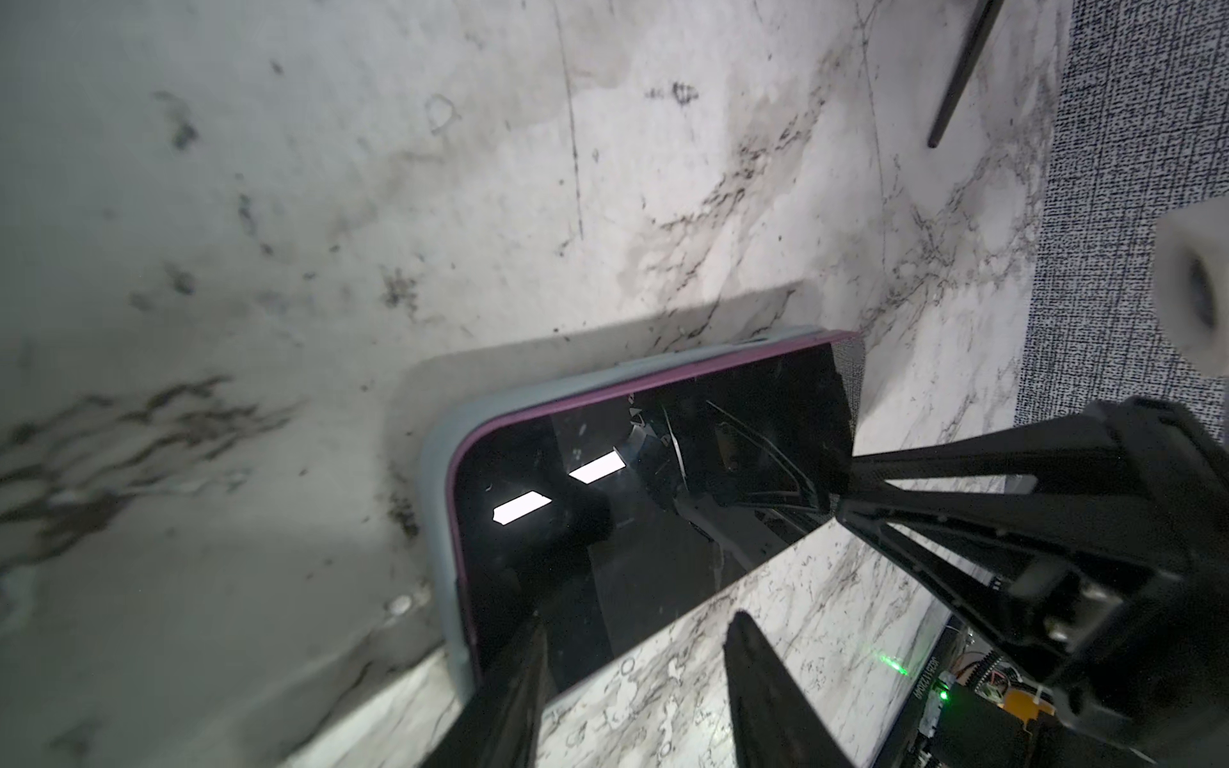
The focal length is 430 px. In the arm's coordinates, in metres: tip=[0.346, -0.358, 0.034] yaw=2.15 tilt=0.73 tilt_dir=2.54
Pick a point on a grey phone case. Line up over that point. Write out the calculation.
Grey phone case: at (439, 452)
Going straight down, the gripper lands at: (592, 609)
Error right in the image ≈ -0.030 m
Error up in the image ≈ 0.042 m
Image right, in the arm's axes = (cos(yaw), sin(yaw)) = (cos(2.15), sin(2.15)) = (-0.547, 0.837)
Image up, in the arm's axes = (-sin(yaw), cos(yaw)) = (-0.837, -0.547)
Move = error right × image right + error up × image up = -0.030 × (-0.547, 0.837) + 0.042 × (-0.837, -0.547) = (-0.019, -0.048) m
Target = tip + move = (0.346, -0.358) + (-0.019, -0.048) = (0.327, -0.406) m
Distance to move = √((-0.019)² + (-0.048)²) = 0.052 m
Lined up before moving (within 0.02 m)? 0.052 ≥ 0.02, so no
